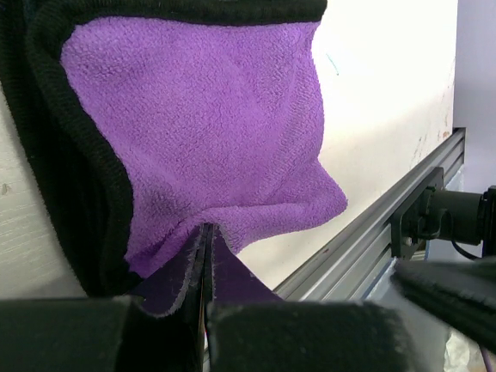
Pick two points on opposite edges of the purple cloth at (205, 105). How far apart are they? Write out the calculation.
True size ~ 9.6 cm
Edge pixels: (184, 23), (243, 246)
Size in the image = sqrt((243 - 184)**2 + (246 - 23)**2) = 231 px
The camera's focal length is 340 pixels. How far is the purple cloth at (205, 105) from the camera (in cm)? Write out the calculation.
Depth = focal length * true size / size in the image = 340 * 9.6 / 231 = 14.1 cm
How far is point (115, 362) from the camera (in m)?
0.031
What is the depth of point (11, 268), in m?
0.104
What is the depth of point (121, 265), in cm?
11.7
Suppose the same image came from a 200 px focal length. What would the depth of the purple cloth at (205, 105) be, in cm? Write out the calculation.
Depth = focal length * true size / size in the image = 200 * 9.6 / 231 = 8.3 cm
